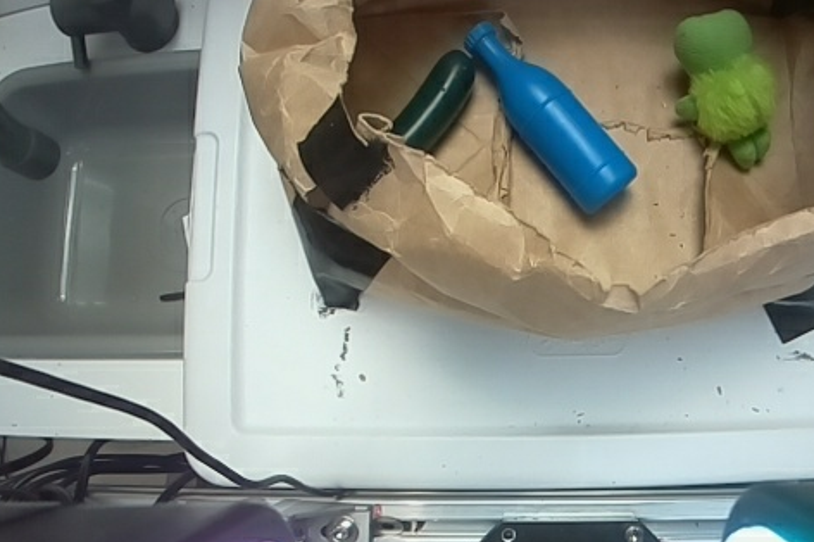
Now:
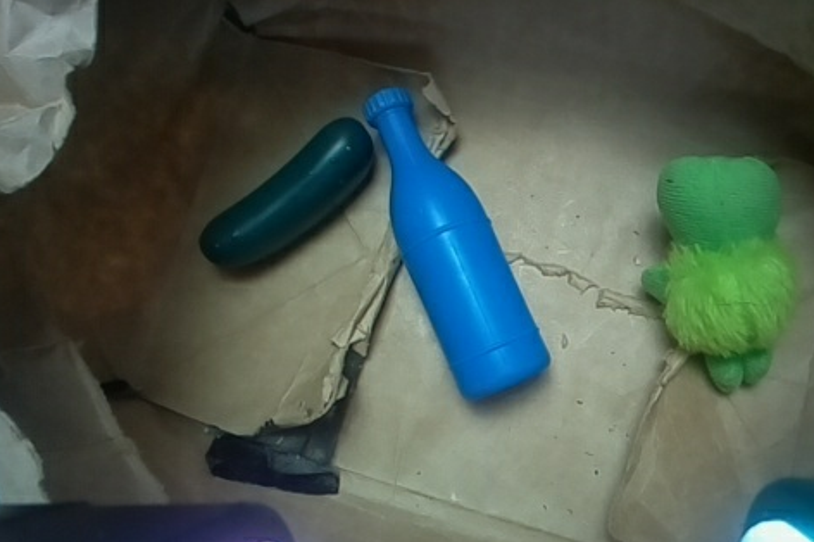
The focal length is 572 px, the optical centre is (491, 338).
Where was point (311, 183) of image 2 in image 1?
[442, 98]
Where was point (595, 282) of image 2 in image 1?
[642, 125]
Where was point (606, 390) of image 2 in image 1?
[671, 192]
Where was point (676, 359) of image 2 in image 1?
[713, 151]
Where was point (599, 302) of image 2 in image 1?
[648, 137]
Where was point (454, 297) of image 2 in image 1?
[567, 143]
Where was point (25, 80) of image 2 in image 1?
[315, 22]
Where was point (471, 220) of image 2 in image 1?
[561, 92]
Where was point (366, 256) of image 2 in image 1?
[485, 145]
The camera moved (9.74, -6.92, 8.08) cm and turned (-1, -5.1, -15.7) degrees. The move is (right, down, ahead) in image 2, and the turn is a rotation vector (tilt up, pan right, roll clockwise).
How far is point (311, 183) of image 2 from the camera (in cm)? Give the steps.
In image 1: (442, 98)
Lens distortion: small
Without the rotation = (442, 98) rotated by (1, 5.1, 15.7) degrees = (561, 89)
Parallax in x = 561 - 311 = 250 px
Pixels from centre = 561 - 491 = 70 px
Depth = (focal length * move right - pixels from centre * move ahead) / parallax = (572 * 9.74 - 70 * 8.08) / 250 = (5571.28 - 565.6) / 250 = 5005.68 / 250 = 20.0 cm
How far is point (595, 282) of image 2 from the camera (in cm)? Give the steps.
In image 1: (642, 125)
Lens distortion: small
Without the rotation = (642, 125) rotated by (1, 5.1, 15.7) degrees = (755, 164)
Parallax in x = 755 - 595 = 160 px
Pixels from centre = 755 - 491 = 264 px
Depth = (focal length * move right - pixels from centre * move ahead) / parallax = (572 * 9.74 - 264 * 8.08) / 160 = (5571.28 - 2133.12) / 160 = 3438.16 / 160 = 21.5 cm
